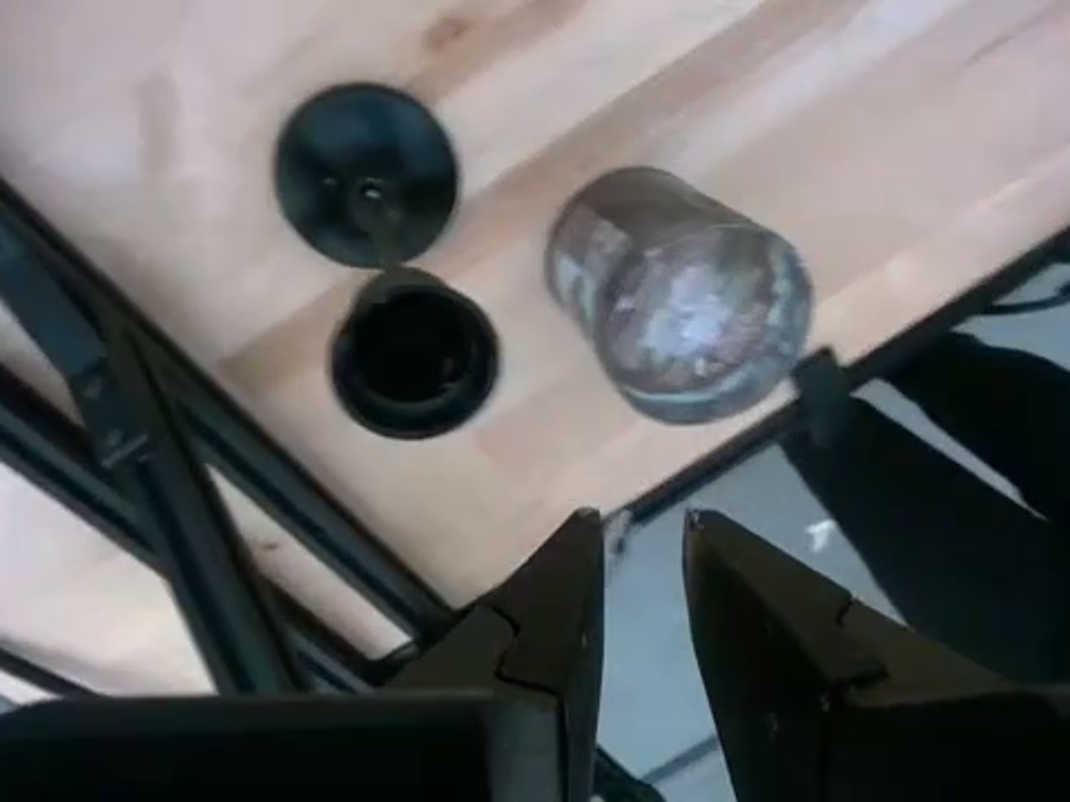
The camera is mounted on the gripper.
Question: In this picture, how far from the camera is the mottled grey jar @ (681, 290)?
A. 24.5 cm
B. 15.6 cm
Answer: A. 24.5 cm

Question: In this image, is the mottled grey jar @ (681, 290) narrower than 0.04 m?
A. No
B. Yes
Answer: A. No

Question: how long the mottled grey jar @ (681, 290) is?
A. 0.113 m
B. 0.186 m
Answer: A. 0.113 m

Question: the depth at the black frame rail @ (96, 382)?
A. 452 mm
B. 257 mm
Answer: B. 257 mm

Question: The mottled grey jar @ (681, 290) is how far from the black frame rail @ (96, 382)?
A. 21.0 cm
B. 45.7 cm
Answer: A. 21.0 cm

